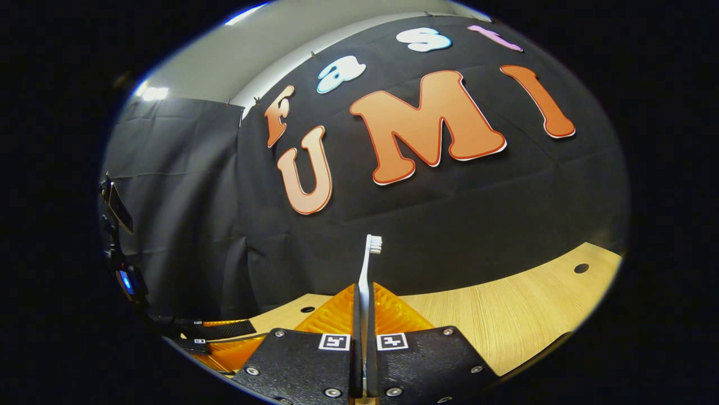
(1) How far into the scene is the spot at pixel (419, 138), counting from the camera? Use cm.
Solution: 41.0
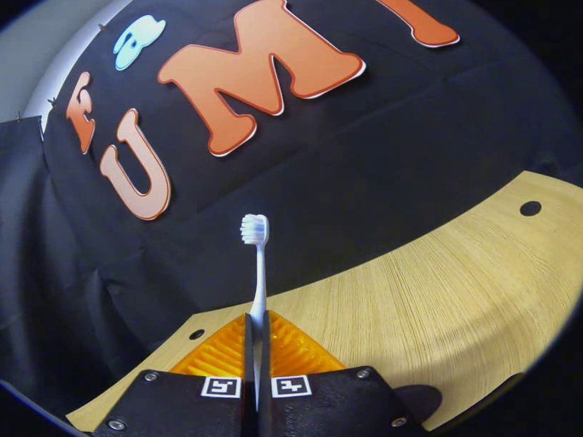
(2) How far into the scene is the spot at pixel (306, 115), counting from the camera? Use cm.
Solution: 38.9
